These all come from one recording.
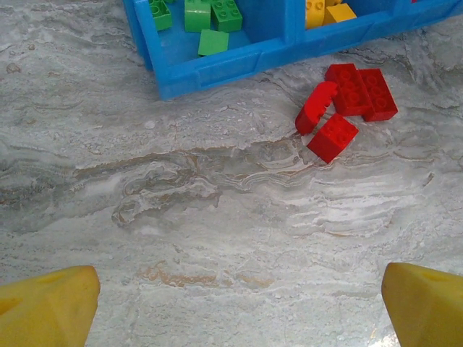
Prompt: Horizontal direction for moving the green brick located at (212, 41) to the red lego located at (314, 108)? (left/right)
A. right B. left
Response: A

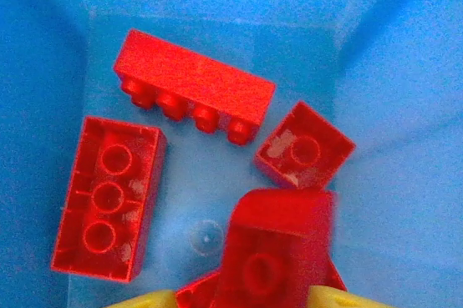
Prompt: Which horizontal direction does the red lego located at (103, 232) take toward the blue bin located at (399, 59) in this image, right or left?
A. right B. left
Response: A

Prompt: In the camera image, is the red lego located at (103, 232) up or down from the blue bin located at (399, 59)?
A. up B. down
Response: B

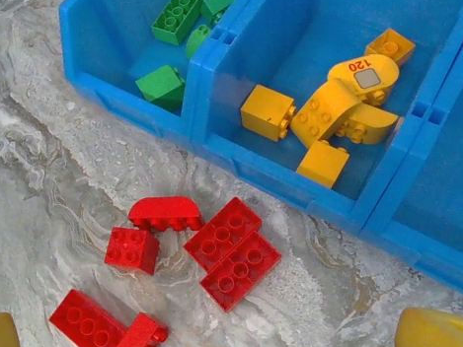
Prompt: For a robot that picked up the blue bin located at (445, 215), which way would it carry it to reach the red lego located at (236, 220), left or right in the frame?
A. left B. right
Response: A

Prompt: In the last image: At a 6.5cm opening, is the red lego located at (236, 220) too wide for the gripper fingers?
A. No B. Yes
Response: A

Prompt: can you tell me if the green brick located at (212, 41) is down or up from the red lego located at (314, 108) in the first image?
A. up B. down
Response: A

